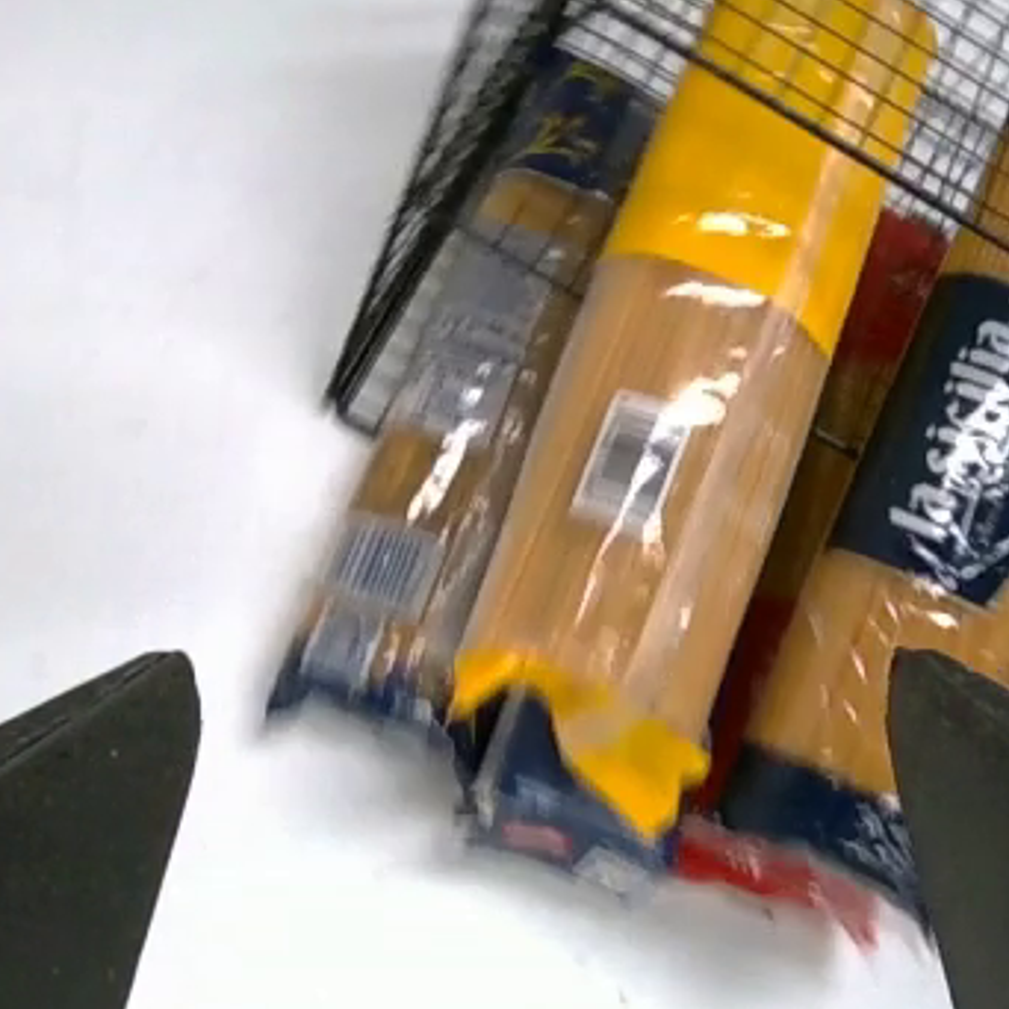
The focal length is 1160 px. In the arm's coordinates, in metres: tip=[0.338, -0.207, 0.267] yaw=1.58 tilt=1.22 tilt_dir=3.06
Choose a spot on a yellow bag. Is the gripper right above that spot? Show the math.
Yellow bag: at (691, 414)
Going straight down, the gripper lands at: (382, 832)
Error right in the image ≈ 0.074 m
Error up in the image ≈ 0.108 m
Image right, in the arm's axes = (cos(yaw), sin(yaw)) = (cos(1.58), sin(1.58)) = (-0.009, 1.000)
Image up, in the arm's axes = (-sin(yaw), cos(yaw)) = (-1.000, -0.009)
Move = error right · image right + error up · image up = 0.074 · (-0.009, 1.000) + 0.108 · (-1.000, -0.009) = (-0.109, 0.073) m
Goal = tip + move = (0.338, -0.207) + (-0.109, 0.073) = (0.229, -0.134) m
Distance to move = √((-0.109)² + 0.073²) = 0.131 m
Lined up (within 0.02 m)? 0.131 ≥ 0.02, so no
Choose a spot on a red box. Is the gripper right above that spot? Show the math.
Red box: at (883, 311)
Going straight down, the gripper lands at: (382, 832)
Error right in the image ≈ 0.171 m
Error up in the image ≈ 0.184 m
Image right, in the arm's axes = (cos(yaw), sin(yaw)) = (cos(1.58), sin(1.58)) = (-0.009, 1.000)
Image up, in the arm's axes = (-sin(yaw), cos(yaw)) = (-1.000, -0.009)
Move = error right · image right + error up · image up = 0.171 · (-0.009, 1.000) + 0.184 · (-1.000, -0.009) = (-0.186, 0.169) m
Goal = tip + move = (0.338, -0.207) + (-0.186, 0.169) = (0.152, -0.038) m
Distance to move = √((-0.186)² + 0.169²) = 0.251 m
Lined up (within 0.02 m)? 0.251 ≥ 0.02, so no
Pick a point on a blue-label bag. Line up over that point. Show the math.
Blue-label bag: at (972, 503)
Going straight down, the gripper lands at: (382, 832)
Error right in the image ≈ 0.162 m
Error up in the image ≈ 0.089 m
Image right, in the arm's axes = (cos(yaw), sin(yaw)) = (cos(1.58), sin(1.58)) = (-0.009, 1.000)
Image up, in the arm's axes = (-sin(yaw), cos(yaw)) = (-1.000, -0.009)
Move = error right · image right + error up · image up = 0.162 · (-0.009, 1.000) + 0.089 · (-1.000, -0.009) = (-0.090, 0.161) m
Goal = tip + move = (0.338, -0.207) + (-0.090, 0.161) = (0.248, -0.046) m
Distance to move = √((-0.090)² + 0.161²) = 0.184 m
Lined up before moving (within 0.02 m)? 0.184 ≥ 0.02, so no
